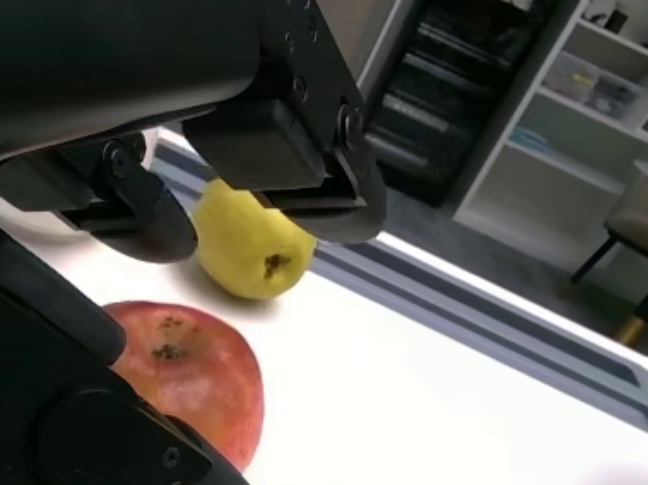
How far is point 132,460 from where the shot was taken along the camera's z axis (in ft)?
0.311

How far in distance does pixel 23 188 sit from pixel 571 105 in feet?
12.533

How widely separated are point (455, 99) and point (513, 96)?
285mm

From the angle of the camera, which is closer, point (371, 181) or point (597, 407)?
point (371, 181)

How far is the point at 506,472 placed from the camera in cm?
30.6

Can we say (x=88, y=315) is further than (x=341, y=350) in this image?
No

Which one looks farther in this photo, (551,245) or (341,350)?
(551,245)

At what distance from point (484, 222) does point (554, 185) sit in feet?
1.358

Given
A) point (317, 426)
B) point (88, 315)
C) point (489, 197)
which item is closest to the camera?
point (88, 315)

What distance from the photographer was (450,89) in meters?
3.586

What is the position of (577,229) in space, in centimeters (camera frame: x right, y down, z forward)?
(135.1, -6.5, 382.3)

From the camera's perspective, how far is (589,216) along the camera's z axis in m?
3.797

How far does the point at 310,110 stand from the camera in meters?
0.122

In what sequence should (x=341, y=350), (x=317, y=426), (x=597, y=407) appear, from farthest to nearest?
(x=597, y=407) > (x=341, y=350) > (x=317, y=426)

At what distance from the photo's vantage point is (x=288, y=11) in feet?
0.380

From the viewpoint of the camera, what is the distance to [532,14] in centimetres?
345.6

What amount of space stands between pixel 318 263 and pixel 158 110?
33.7 centimetres

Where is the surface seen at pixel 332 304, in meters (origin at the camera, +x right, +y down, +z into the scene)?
(0.004, 0.035, 0.375)

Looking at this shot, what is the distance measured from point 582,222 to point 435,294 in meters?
3.601

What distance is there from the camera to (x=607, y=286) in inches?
147.62

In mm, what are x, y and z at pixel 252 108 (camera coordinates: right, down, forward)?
(-12, -23, 116)

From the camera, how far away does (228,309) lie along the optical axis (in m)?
0.300

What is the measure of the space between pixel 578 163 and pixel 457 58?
0.873m
